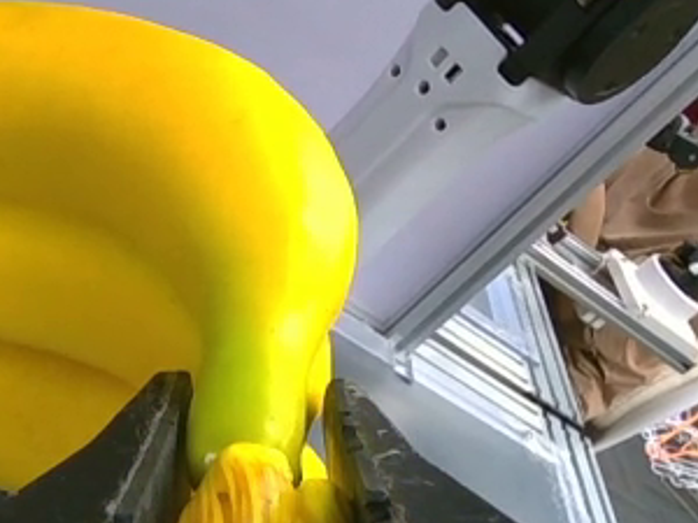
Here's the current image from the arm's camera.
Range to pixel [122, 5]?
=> approximately 28.2 inches
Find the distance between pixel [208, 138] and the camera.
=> approximately 5.7 inches
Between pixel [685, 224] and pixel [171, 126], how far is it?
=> approximately 55.6 inches
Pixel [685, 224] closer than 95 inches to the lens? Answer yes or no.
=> yes
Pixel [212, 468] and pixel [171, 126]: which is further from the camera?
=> pixel [171, 126]
